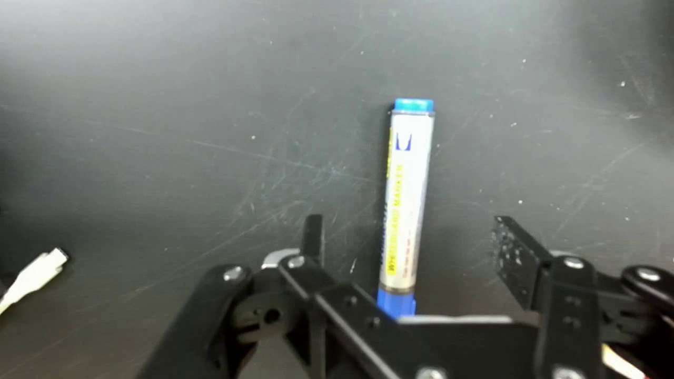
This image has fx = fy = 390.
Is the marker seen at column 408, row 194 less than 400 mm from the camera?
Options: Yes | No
Yes
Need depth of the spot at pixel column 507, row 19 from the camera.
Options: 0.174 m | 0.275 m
0.174 m
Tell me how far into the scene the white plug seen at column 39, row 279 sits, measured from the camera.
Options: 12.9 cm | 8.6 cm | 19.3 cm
19.3 cm
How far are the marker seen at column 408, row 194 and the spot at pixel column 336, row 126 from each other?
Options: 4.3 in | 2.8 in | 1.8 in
1.8 in
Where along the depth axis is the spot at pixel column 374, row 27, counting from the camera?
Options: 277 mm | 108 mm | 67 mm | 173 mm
173 mm
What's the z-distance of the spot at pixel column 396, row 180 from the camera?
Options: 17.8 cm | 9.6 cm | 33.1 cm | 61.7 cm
17.8 cm
